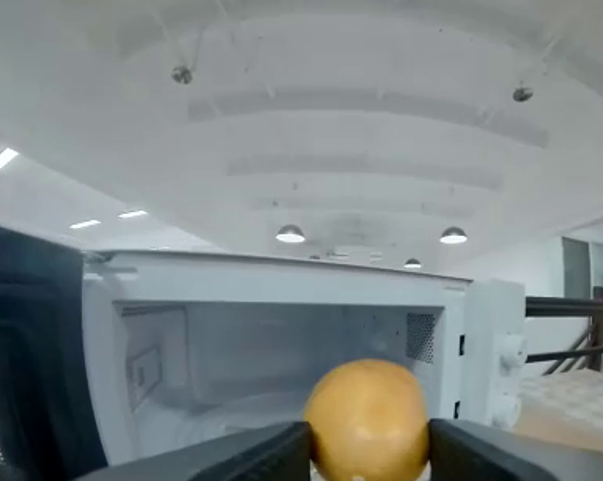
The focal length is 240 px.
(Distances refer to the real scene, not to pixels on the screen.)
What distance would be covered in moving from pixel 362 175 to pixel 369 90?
1.815 m

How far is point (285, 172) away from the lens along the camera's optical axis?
16.049 ft

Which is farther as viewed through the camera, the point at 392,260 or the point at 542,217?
the point at 392,260

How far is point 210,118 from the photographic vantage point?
12.385ft

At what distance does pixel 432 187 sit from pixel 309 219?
3.156 m

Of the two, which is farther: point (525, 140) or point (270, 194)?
point (270, 194)

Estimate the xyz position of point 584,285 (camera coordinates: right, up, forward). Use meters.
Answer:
(5.112, -0.460, 2.372)

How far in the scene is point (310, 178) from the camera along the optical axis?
4951 mm

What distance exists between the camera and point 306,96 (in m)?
3.289

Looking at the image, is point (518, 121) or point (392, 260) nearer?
point (518, 121)

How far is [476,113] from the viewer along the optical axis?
276.7cm

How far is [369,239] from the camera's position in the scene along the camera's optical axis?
687.0cm

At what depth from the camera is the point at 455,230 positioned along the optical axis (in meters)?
3.798

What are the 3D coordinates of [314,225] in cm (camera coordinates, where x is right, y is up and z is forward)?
(32.9, 40.5, 652.3)

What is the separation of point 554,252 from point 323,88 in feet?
14.983

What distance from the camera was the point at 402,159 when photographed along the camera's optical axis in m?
4.091

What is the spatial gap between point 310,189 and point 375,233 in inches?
94.78

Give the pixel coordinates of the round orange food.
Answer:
(369, 423)
